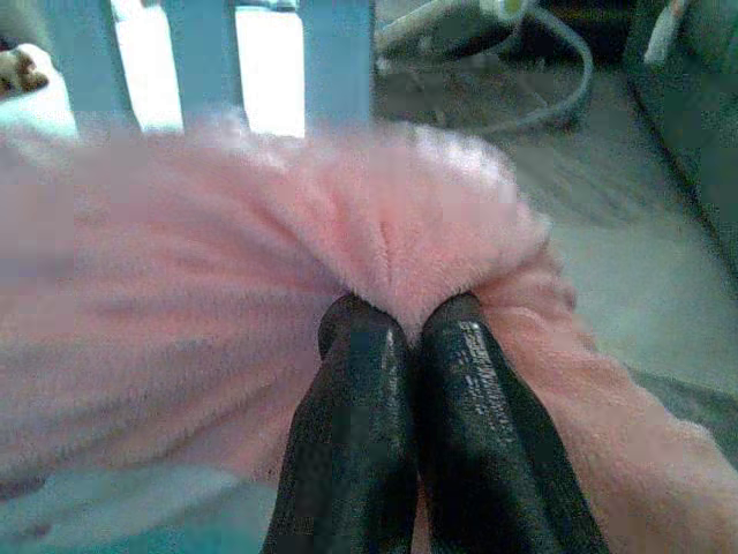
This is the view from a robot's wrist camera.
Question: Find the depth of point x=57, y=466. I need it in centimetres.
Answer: 9.9 centimetres

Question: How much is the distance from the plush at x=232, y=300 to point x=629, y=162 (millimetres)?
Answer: 1118 millimetres

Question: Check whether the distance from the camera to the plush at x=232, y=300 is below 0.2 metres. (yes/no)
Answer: yes

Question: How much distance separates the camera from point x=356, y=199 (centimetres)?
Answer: 10.4 centimetres

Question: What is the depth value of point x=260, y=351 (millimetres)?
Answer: 101 millimetres

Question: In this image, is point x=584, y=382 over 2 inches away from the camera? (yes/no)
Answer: yes

